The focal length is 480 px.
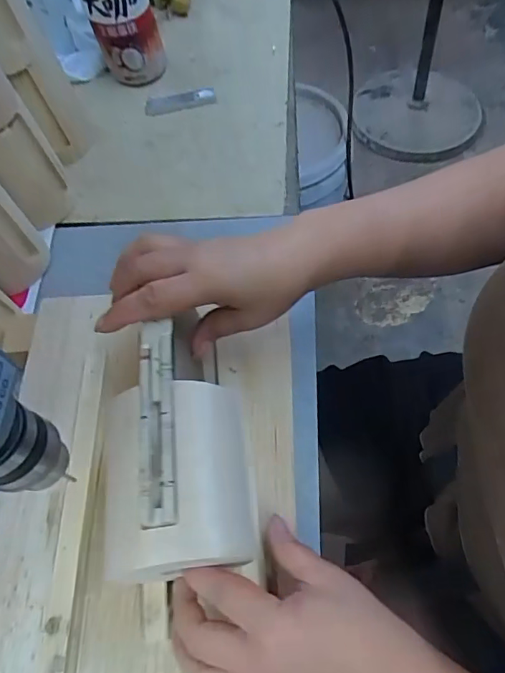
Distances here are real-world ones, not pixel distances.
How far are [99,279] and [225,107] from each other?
0.241 m

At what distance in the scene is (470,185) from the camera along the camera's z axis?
1.039 ft

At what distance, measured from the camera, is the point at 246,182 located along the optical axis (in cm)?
53.1

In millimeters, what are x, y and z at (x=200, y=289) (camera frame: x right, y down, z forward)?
(-29, -26, 299)

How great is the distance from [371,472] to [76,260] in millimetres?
368

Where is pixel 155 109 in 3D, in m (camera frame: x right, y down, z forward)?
(-0.102, -0.249, 0.590)

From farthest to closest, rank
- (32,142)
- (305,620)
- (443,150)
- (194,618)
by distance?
1. (443,150)
2. (32,142)
3. (194,618)
4. (305,620)

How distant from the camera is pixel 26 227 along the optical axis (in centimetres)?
48.6

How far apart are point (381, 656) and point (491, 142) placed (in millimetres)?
1707

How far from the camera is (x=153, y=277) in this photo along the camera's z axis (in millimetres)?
311

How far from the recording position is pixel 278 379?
0.370 m

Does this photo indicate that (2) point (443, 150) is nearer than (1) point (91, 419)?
No

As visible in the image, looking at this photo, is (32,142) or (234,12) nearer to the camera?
(32,142)

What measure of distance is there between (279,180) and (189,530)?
0.392m

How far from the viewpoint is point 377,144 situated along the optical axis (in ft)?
4.812

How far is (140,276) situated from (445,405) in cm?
27.9

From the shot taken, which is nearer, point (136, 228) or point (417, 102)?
point (136, 228)

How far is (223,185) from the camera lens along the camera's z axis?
1.747 feet

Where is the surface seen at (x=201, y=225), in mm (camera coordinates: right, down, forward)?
(-47, -108, 506)

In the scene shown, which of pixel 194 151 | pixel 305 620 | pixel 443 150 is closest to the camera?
pixel 305 620

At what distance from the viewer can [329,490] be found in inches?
18.74

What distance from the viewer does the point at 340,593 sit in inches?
9.28

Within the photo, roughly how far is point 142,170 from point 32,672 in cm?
45.2
